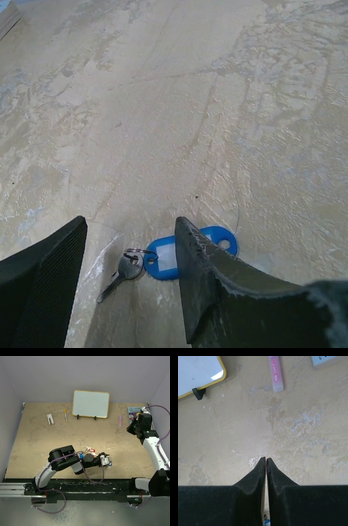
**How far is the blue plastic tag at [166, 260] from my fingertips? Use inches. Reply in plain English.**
I'd put it at 1.0 inches.

